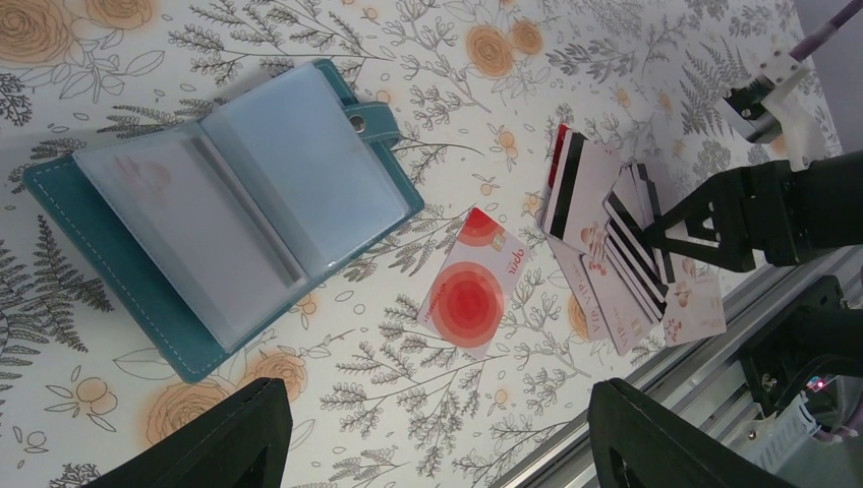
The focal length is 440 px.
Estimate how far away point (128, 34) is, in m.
0.213
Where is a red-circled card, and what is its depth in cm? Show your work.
Location: (486, 259)
Edges: (448, 340), (504, 229)
Size in pixels = √((504 - 448)² + (340 - 229)²) = 124 px
Actual size ≈ 8.4 cm
Distance = focal length × actual size / size in pixels = 440 × 8.4 / 124 = 29.8 cm
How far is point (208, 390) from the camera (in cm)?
20.9
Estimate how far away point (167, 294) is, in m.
0.179
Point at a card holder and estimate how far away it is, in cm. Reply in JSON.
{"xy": [61, 187], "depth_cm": 16.6}
